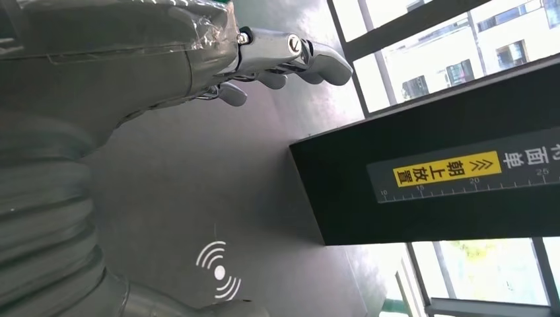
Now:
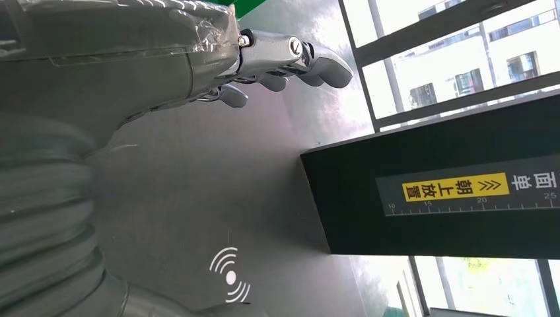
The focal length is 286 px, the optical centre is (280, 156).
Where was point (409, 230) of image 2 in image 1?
[402, 216]
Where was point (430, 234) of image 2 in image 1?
[424, 219]
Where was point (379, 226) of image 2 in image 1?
[372, 214]
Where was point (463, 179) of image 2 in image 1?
[455, 161]
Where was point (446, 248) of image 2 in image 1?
[443, 232]
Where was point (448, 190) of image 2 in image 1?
[440, 172]
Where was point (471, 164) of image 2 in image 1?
[462, 144]
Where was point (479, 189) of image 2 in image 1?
[471, 170]
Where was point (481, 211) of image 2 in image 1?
[474, 191]
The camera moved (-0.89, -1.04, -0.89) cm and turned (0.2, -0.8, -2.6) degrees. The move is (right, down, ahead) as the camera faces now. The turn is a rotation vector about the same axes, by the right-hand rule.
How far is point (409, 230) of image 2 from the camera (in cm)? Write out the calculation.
Same point in image 1: (402, 216)
Lens distortion: small
Without the rotation = (402, 216) rotated by (-0.2, 0.8, 2.6) degrees = (404, 223)
Disparity in y = 223 - 230 = -7 px, too small to triangulate
Depth ≈ 31.8 cm
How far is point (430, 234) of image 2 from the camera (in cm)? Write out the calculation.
Same point in image 1: (424, 219)
Lens distortion: small
Without the rotation = (424, 219) rotated by (-0.2, 0.8, 2.6) degrees = (426, 227)
Disparity in y = 227 - 234 = -7 px, too small to triangulate
Depth ≈ 30.5 cm
